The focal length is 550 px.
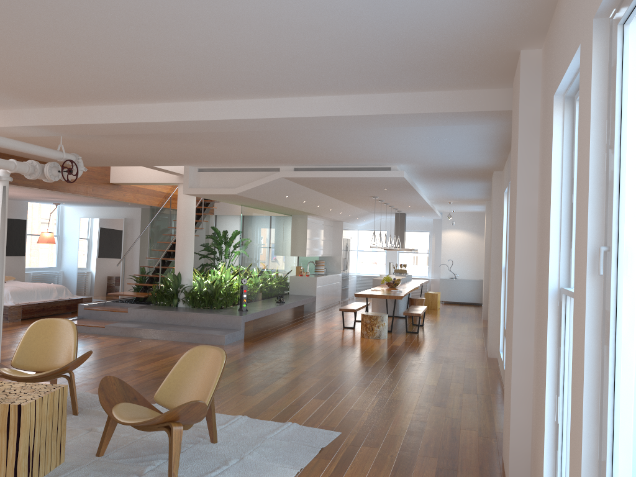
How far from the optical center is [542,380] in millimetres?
2968

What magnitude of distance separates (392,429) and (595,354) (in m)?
3.01

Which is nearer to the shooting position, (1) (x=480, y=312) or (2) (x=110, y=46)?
(2) (x=110, y=46)

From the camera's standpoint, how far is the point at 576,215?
2.12 m

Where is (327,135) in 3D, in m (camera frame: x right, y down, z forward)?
(0.10, -1.10, 5.90)

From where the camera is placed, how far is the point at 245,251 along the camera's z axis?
1055cm

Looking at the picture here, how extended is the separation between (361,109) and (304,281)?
28.6 ft

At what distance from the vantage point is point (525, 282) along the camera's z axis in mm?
3447

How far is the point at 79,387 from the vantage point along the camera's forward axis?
220 inches

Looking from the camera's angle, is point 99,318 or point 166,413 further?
point 99,318

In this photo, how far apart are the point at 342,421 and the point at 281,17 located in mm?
3324

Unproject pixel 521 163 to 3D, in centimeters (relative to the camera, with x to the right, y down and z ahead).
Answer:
(128, -48, 347)

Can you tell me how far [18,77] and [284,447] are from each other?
3613 millimetres

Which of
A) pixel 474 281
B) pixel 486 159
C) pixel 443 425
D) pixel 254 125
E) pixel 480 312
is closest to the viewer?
pixel 443 425

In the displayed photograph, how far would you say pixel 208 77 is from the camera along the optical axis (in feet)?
14.1

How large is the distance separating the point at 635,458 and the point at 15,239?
1359cm

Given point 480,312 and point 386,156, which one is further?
point 480,312

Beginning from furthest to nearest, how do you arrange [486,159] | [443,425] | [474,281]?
1. [474,281]
2. [486,159]
3. [443,425]

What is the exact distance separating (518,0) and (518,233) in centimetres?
138

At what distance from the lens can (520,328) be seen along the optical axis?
11.3 ft

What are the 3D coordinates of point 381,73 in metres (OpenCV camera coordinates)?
(0.46, -1.21, 4.05)

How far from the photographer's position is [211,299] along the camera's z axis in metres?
9.61

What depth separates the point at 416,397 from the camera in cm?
565
